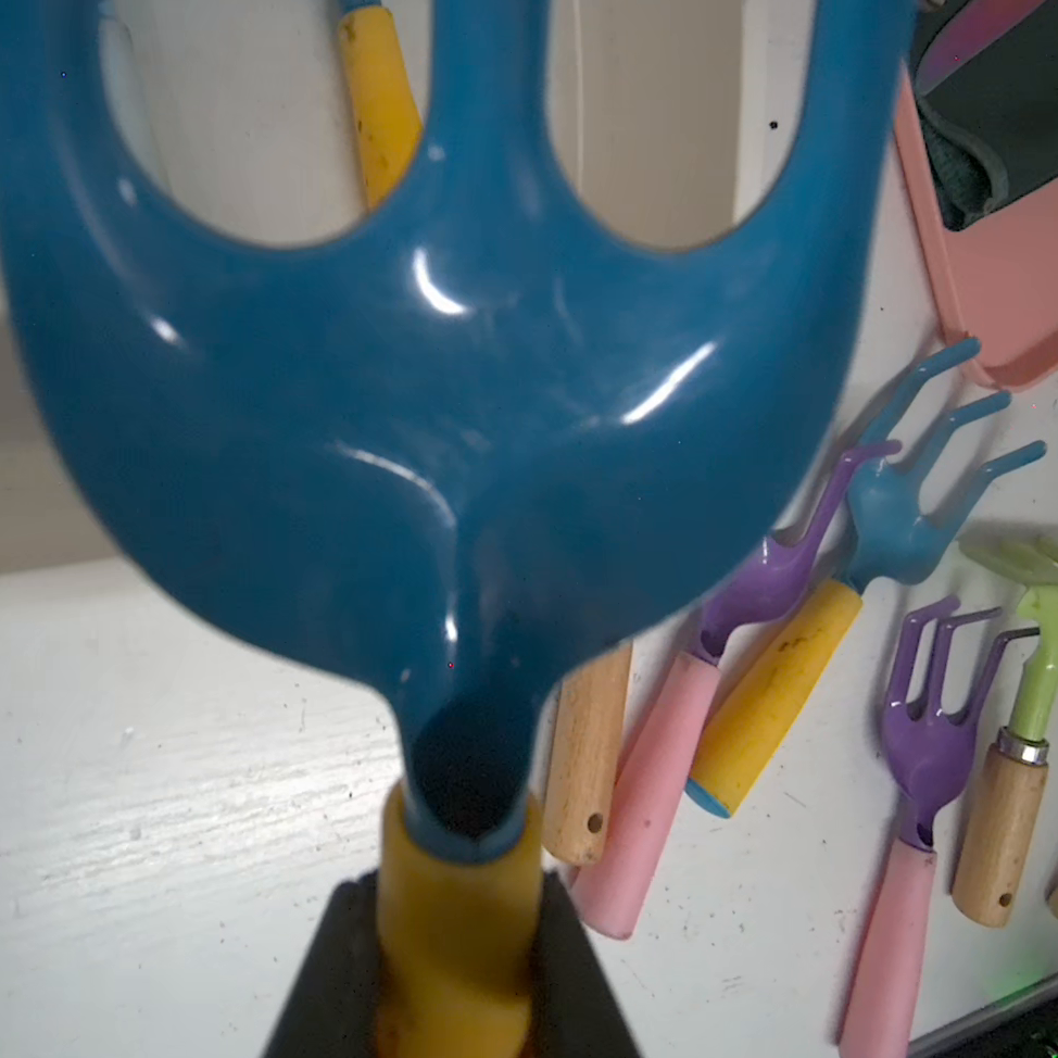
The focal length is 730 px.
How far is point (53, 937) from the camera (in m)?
0.226
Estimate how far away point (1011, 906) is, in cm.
38.0
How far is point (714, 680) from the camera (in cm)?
27.9
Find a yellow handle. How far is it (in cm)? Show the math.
Pixel: (748, 728)
Edges: (699, 802), (843, 585)
Size in pixels = √((843 − 699)² + (802 − 585)²) = 260 px
Physical size ≈ 10.2 cm
Depth = focal length × physical size / size in pixels = 730 × 10.2 / 260 = 28.6 cm
